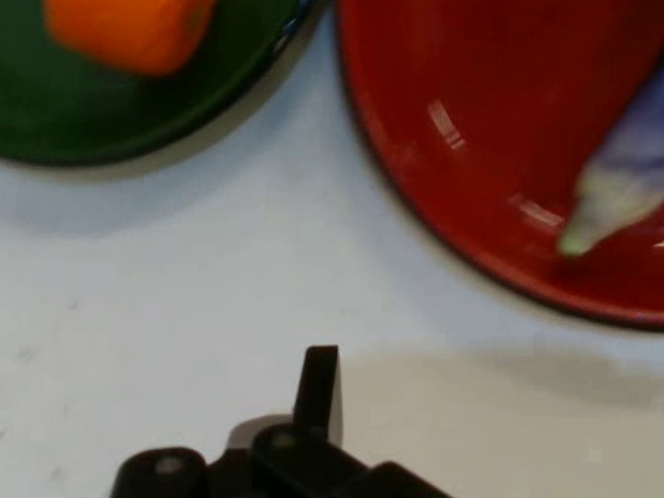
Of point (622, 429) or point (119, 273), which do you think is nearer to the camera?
point (622, 429)

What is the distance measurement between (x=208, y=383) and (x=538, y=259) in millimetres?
145

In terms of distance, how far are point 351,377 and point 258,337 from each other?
42mm

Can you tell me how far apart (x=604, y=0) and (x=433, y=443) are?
182mm

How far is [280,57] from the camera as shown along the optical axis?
364 millimetres

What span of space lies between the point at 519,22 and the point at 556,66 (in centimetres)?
2.2

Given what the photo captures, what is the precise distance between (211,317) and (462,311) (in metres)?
0.104

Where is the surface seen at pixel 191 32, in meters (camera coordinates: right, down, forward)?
(-0.055, -0.084, 0.345)

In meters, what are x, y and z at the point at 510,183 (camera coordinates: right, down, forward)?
(0.068, -0.025, 0.332)

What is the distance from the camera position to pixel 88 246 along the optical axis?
0.385 metres

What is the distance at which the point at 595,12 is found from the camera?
1.086ft

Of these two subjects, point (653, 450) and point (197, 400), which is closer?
point (653, 450)

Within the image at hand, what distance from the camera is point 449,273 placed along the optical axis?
34.5cm

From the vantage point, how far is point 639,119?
29.3 cm

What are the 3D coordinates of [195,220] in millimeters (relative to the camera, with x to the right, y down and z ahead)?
(-57, -12, 373)

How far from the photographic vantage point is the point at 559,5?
0.334m

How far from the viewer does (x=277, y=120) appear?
0.365 metres

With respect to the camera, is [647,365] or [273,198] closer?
[647,365]

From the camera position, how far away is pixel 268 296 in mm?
364

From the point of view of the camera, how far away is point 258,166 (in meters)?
0.366
